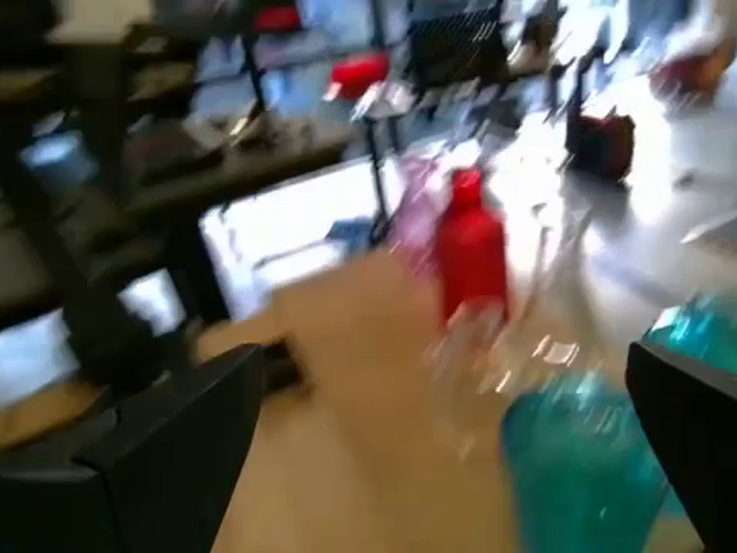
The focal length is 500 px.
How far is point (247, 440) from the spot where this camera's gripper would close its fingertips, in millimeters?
45

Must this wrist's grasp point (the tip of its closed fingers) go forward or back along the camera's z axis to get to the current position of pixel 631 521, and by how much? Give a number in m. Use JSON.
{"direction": "forward", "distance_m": 0.073}

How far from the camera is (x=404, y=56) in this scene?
216.6 cm

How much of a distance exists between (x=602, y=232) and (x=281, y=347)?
229.4cm

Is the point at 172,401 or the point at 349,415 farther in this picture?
the point at 349,415

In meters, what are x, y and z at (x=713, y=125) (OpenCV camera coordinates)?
(2.586, -1.136, 3.540)

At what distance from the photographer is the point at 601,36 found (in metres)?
3.14

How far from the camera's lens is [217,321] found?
3.249 ft

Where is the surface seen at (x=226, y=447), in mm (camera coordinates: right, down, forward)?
(-25, 30, 89)

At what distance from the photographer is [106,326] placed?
49.3 cm

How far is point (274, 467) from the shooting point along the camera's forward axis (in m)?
0.50

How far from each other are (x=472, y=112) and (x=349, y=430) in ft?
10.28

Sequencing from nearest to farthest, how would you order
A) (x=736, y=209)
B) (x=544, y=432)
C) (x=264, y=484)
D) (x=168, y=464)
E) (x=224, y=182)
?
(x=168, y=464) < (x=544, y=432) < (x=264, y=484) < (x=224, y=182) < (x=736, y=209)

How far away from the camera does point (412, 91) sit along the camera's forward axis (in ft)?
7.65

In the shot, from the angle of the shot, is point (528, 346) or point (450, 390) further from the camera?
point (528, 346)

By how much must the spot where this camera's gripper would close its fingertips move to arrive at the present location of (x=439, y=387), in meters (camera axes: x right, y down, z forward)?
(0.032, 0.059, 0.238)

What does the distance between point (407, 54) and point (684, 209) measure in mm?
1677

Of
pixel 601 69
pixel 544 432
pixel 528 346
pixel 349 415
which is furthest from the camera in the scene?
pixel 601 69

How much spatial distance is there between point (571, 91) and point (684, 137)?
1.09m

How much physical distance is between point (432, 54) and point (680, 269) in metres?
1.45

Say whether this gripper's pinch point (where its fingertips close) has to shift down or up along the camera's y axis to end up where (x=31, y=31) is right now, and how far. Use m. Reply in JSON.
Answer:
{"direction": "up", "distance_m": 0.129}

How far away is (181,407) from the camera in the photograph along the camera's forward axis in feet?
0.24

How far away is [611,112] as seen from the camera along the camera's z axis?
285.5cm

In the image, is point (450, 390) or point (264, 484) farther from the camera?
point (264, 484)

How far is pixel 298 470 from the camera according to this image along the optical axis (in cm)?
49.3

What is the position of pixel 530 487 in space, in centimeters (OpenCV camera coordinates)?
(6.6, 8.6, 19.8)

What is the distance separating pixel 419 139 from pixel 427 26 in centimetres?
123.5
